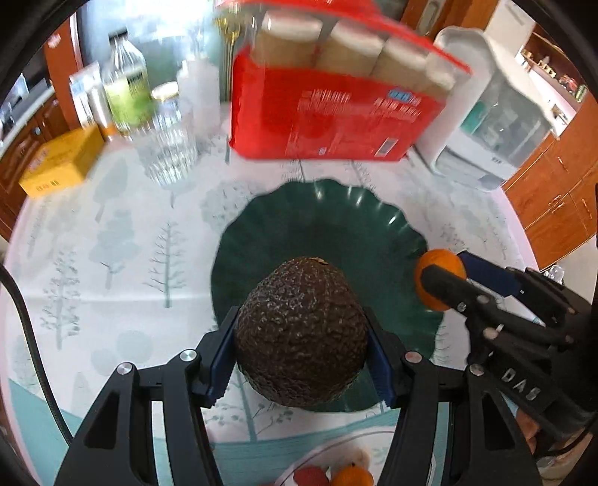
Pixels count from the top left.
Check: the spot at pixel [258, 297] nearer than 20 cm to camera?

yes

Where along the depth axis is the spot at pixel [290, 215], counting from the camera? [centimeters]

24.4 cm

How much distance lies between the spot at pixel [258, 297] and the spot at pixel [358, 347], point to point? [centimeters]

4.6 cm

